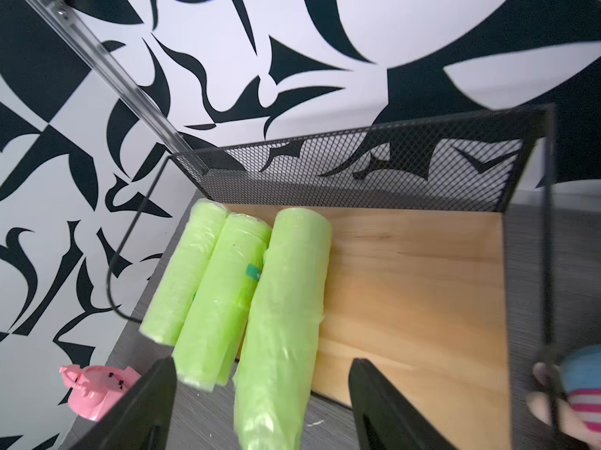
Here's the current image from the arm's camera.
Q: depth from camera for the pink alarm clock at column 95, row 389
(in mm)
A: 324 mm
Q: depth from camera for point column 477, row 56
(in mm)
A: 282 mm
Q: depth from camera for point column 364, row 283
(in mm)
A: 213 mm
Q: depth from camera for point column 395, row 292
(in mm)
A: 203 mm
